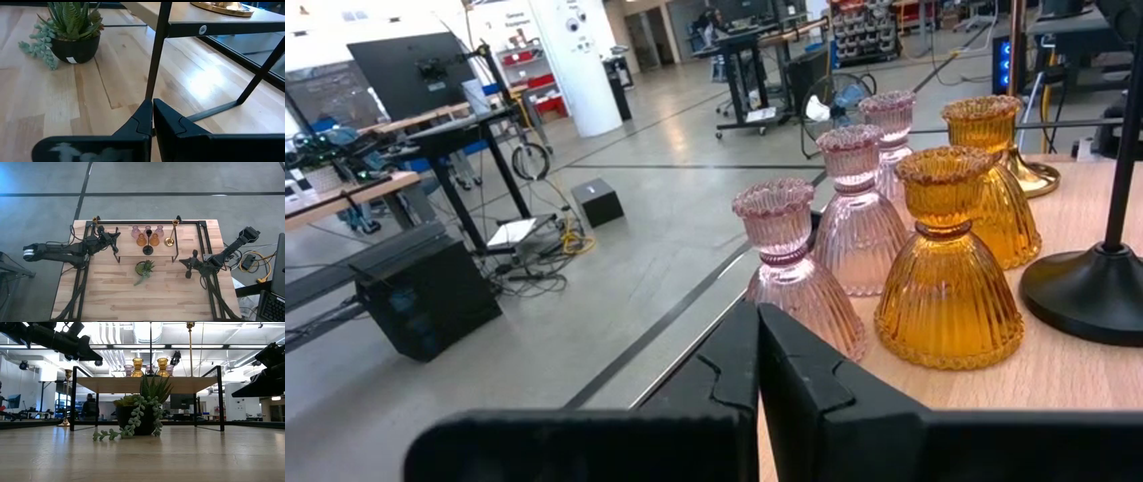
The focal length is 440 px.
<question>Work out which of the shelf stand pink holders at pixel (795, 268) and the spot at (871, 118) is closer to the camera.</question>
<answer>shelf stand pink holders at pixel (795, 268)</answer>
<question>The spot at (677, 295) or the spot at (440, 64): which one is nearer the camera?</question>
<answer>spot at (677, 295)</answer>
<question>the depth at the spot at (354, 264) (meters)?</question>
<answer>2.03</answer>
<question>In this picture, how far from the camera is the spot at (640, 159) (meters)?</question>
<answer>4.30</answer>
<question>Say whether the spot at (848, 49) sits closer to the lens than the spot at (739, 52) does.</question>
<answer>No.</answer>
